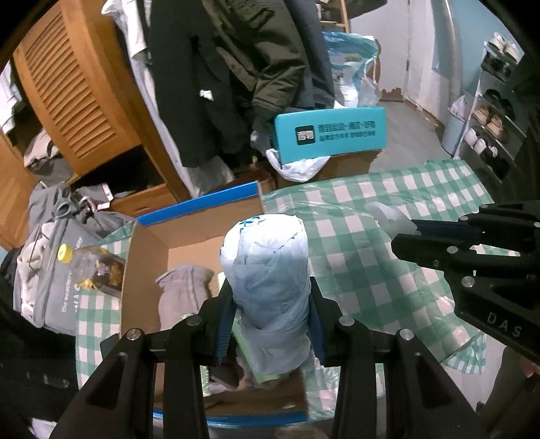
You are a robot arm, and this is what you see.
Going straight from the surface at (333, 231) to the surface at (360, 218) covers 6.7cm.
In camera coordinates, the surface at (367, 116) has a depth of 48.4cm.
Between the surface at (262, 285) and the surface at (222, 237), the more distant from the lens is the surface at (222, 237).
Looking at the surface at (360, 218) and the surface at (436, 259), what sits nearer the lens is the surface at (436, 259).
From the viewpoint of this photo, the surface at (348, 206) is 38.5cm away.
